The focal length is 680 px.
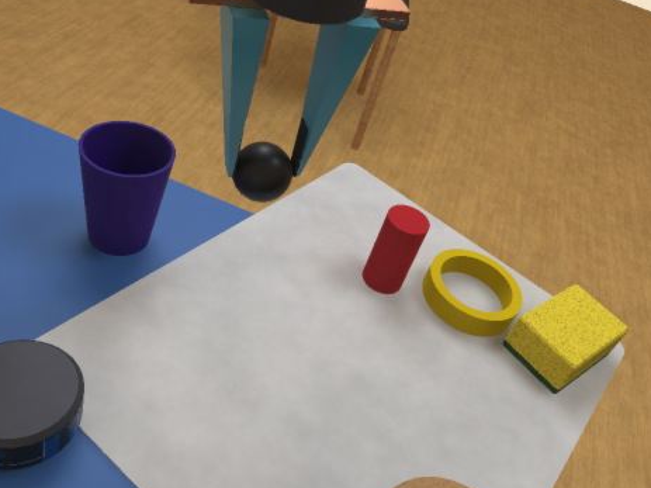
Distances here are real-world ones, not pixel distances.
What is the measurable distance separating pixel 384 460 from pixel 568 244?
5.880 ft

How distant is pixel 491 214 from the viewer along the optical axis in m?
2.171

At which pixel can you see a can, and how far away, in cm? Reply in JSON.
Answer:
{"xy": [14, 404], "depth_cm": 44.9}

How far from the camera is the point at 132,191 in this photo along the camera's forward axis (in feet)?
1.826

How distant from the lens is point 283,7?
32.8 centimetres

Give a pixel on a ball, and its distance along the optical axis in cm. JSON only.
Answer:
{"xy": [263, 172], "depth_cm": 42.3}

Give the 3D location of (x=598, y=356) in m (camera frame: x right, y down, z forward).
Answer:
(0.257, 0.105, 0.648)

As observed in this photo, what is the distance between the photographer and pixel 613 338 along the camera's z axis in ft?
2.129

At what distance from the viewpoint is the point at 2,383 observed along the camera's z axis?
45.7 cm

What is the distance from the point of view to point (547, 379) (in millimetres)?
632

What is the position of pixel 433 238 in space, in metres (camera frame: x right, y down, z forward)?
(0.120, -0.007, 0.756)

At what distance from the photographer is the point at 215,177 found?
193.6cm

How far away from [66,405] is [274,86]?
6.746 ft

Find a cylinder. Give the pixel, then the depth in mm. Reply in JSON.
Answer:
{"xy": [395, 249], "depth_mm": 632}

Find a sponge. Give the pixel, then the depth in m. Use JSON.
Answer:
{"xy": [564, 338], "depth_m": 0.630}

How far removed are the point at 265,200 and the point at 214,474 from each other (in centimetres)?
20.2

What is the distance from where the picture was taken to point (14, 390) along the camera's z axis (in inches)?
17.95
